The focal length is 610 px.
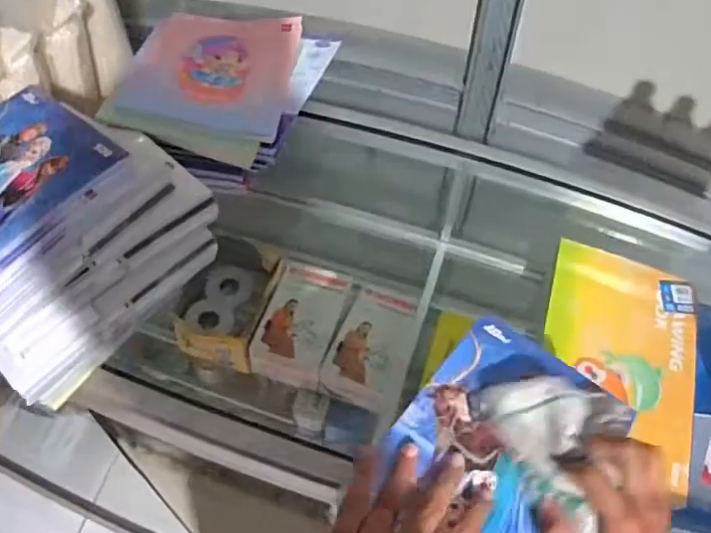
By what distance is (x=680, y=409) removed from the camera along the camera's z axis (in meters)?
0.604

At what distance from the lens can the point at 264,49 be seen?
647 millimetres

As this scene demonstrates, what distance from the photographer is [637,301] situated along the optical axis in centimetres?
67.9

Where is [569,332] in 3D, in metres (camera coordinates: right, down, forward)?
(0.240, 0.071, 0.655)

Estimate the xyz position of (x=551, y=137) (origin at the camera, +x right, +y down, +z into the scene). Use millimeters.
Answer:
(401, -268, 1195)

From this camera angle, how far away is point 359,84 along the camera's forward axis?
4.080ft

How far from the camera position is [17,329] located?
0.410 meters

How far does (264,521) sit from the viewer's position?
1204 mm

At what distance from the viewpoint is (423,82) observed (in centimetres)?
131.0

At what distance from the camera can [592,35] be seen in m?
1.095

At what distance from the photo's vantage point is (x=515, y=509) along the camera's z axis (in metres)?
0.401

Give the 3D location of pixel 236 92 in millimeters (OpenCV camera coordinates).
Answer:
(-120, -179, 602)
